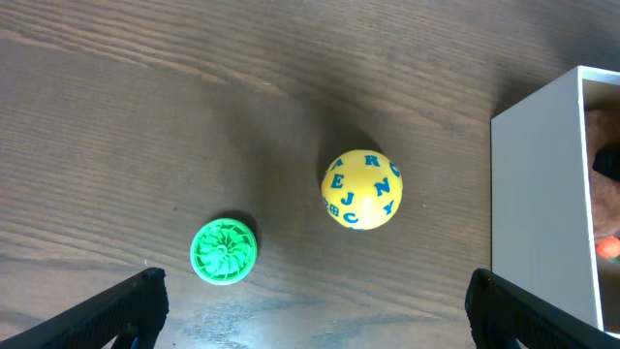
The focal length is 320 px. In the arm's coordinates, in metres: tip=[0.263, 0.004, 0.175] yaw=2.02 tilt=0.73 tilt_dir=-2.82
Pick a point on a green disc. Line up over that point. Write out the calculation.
Green disc: pixel (225, 251)
Going straight down, the gripper lands at: (285, 269)
Gap right in the picture ≈ -0.049 m
Gap up in the picture ≈ 0.014 m
Picture right, in the arm's axes = (cos(yaw), sin(yaw)) = (cos(2.02), sin(2.02)) = (-0.434, 0.901)
Picture up, in the arm's axes = (-sin(yaw), cos(yaw)) = (-0.901, -0.434)
Move = gap right × picture right + gap up × picture up = -0.049 × (-0.434, 0.901) + 0.014 × (-0.901, -0.434) = (0.009, -0.050) m
Target = tip + move = (0.263, 0.004) + (0.009, -0.050) = (0.272, -0.046) m
Distance to move = √(0.009² + (-0.050)²) = 0.051 m
Already lined up (within 0.02 m)? 0.051 ≥ 0.02, so no
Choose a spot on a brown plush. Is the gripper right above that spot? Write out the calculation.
Brown plush: pixel (602, 120)
Going straight down, the gripper lands at: (285, 269)
Gap right in the picture ≈ 0.243 m
Gap up in the picture ≈ 0.118 m
Picture right, in the arm's axes = (cos(yaw), sin(yaw)) = (cos(2.02), sin(2.02)) = (-0.434, 0.901)
Picture up, in the arm's axes = (-sin(yaw), cos(yaw)) = (-0.901, -0.434)
Move = gap right × picture right + gap up × picture up = 0.243 × (-0.434, 0.901) + 0.118 × (-0.901, -0.434) = (-0.212, 0.168) m
Target = tip + move = (0.263, 0.004) + (-0.212, 0.168) = (0.051, 0.172) m
Distance to move = √((-0.212)² + 0.168²) = 0.270 m
Lined up (within 0.02 m)? 0.270 ≥ 0.02, so no
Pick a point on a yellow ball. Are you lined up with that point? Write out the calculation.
Yellow ball: pixel (362, 179)
Going straight down, the gripper lands at: (285, 269)
Gap right in the picture ≈ 0.052 m
Gap up in the picture ≈ 0.066 m
Picture right, in the arm's axes = (cos(yaw), sin(yaw)) = (cos(2.02), sin(2.02)) = (-0.434, 0.901)
Picture up, in the arm's axes = (-sin(yaw), cos(yaw)) = (-0.901, -0.434)
Move = gap right × picture right + gap up × picture up = 0.052 × (-0.434, 0.901) + 0.066 × (-0.901, -0.434) = (-0.082, 0.018) m
Target = tip + move = (0.263, 0.004) + (-0.082, 0.018) = (0.181, 0.022) m
Distance to move = √((-0.082)² + 0.018²) = 0.084 m
Lined up (within 0.02 m)? 0.084 ≥ 0.02, so no
